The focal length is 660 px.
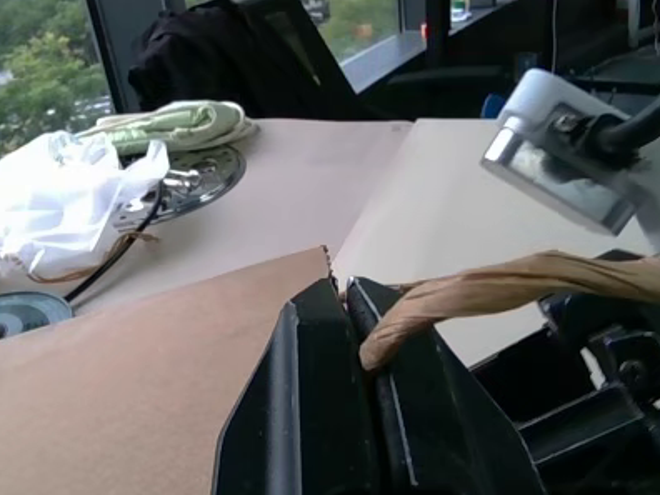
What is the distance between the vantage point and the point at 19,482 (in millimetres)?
156

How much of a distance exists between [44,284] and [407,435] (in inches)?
19.06

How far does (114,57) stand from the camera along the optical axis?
101.1 centimetres

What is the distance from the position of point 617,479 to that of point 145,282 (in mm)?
375

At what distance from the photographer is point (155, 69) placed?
2.632 feet

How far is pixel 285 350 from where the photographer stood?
0.073 metres

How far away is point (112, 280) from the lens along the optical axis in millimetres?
476

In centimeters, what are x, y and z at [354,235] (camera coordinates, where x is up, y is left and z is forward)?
(0.7, -1.6, 48.1)

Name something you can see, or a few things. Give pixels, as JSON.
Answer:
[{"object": "cord handle", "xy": [575, 282]}]

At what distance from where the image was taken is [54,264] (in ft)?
1.535

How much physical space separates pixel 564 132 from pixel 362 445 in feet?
0.399

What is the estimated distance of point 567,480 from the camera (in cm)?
14.3

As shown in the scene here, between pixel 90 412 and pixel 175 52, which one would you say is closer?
pixel 90 412

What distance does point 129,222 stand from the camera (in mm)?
528

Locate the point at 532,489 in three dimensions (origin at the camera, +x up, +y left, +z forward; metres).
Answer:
(-0.023, -0.019, 0.062)

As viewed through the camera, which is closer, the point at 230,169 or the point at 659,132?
the point at 659,132

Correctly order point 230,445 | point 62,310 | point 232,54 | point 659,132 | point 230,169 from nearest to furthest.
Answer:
point 230,445, point 659,132, point 62,310, point 230,169, point 232,54

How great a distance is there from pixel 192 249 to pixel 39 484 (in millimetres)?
349
